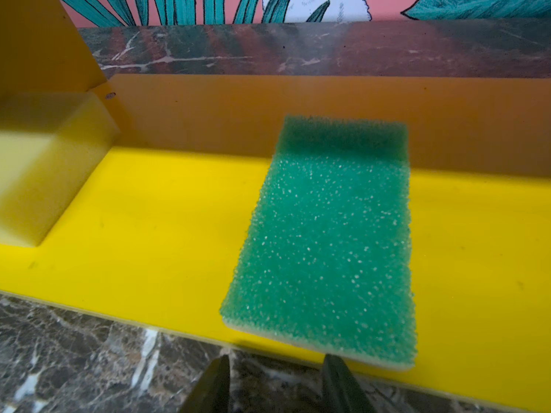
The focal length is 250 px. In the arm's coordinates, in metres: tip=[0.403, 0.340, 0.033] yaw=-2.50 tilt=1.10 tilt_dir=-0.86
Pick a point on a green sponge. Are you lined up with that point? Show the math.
Green sponge: at (320, 293)
Going straight down, the gripper lands at: (276, 376)
Offset right in the picture: about 0.020 m
Offset up in the picture: about 0.020 m
Picture right, in the arm's axes = (cos(yaw), sin(yaw)) = (cos(-2.50), sin(-2.50)) = (-0.801, -0.598)
Picture up, in the arm's axes = (-sin(yaw), cos(yaw)) = (0.598, -0.801)
Move = offset right * picture right + offset up * picture up = 0.020 * (-0.801, -0.598) + 0.020 * (0.598, -0.801) = (-0.004, -0.028) m
New position = tip + move = (0.403, 0.340) + (-0.004, -0.028) = (0.399, 0.312) m
Distance to move = sqrt((-0.004)^2 + (-0.028)^2) = 0.028 m
Lined up (within 0.02 m)? 0.028 >= 0.02, so no
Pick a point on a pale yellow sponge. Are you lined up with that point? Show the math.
Pale yellow sponge: at (3, 180)
Going straight down, the gripper lands at: (276, 376)
Offset right in the picture: about -0.136 m
Offset up in the picture: about 0.082 m
Picture right, in the arm's axes = (cos(yaw), sin(yaw)) = (cos(-2.50), sin(-2.50)) = (-0.801, -0.598)
Picture up, in the arm's axes = (-sin(yaw), cos(yaw)) = (0.598, -0.801)
Move = offset right * picture right + offset up * picture up = -0.136 * (-0.801, -0.598) + 0.082 * (0.598, -0.801) = (0.158, 0.016) m
New position = tip + move = (0.403, 0.340) + (0.158, 0.016) = (0.561, 0.356) m
Distance to move = sqrt(0.158^2 + 0.016^2) = 0.159 m
Lined up (within 0.02 m)? 0.159 >= 0.02, so no
